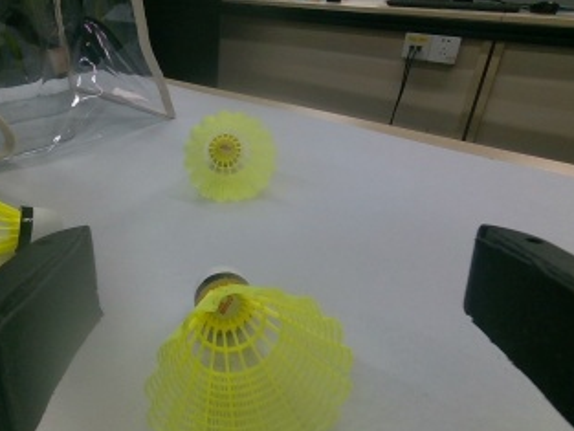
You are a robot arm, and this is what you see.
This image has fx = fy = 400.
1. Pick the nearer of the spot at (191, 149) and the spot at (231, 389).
spot at (231, 389)
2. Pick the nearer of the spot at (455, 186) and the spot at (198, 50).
spot at (455, 186)
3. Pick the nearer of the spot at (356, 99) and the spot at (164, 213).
spot at (164, 213)
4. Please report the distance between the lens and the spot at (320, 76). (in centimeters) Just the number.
154.2
